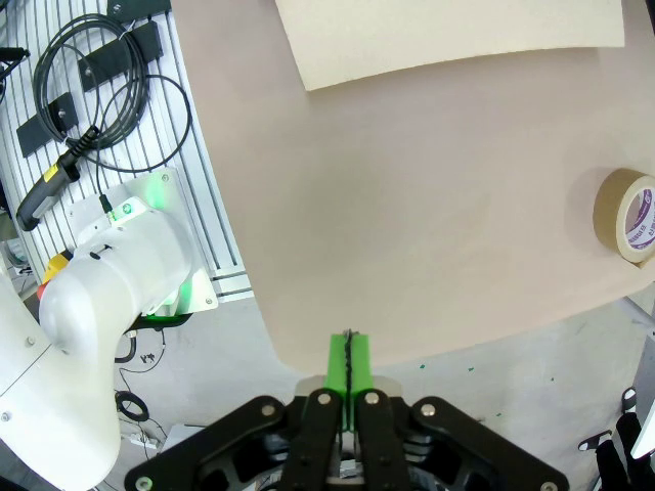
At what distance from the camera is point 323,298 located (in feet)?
1.38

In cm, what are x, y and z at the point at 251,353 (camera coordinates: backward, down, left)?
(-155.7, 43.3, 33.8)

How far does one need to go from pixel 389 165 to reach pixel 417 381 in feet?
4.67

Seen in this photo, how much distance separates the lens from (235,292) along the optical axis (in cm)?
58.9

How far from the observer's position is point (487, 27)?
0.705 ft

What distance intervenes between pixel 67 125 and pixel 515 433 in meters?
2.33

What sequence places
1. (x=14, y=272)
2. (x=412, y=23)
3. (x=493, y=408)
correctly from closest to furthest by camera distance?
(x=412, y=23)
(x=14, y=272)
(x=493, y=408)

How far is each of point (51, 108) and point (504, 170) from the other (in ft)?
2.24

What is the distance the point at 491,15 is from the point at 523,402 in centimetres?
194.1

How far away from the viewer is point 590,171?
0.35m

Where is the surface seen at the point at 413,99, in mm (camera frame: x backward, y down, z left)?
(-336, -157, -87)

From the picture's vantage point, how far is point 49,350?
252 mm

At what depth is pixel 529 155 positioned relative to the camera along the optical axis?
35.2 centimetres

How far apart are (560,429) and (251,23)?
2452 mm

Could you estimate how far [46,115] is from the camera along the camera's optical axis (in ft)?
1.47

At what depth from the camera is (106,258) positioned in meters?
0.39

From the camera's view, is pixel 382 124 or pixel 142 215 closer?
pixel 382 124

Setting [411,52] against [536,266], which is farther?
[536,266]

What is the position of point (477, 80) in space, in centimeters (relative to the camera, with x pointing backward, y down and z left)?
(-32.5, -18.1, -15.5)

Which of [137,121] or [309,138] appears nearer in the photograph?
[309,138]

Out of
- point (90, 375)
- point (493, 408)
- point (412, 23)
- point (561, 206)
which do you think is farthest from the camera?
point (493, 408)

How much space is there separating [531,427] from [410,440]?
2185mm

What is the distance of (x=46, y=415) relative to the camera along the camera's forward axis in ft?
0.72
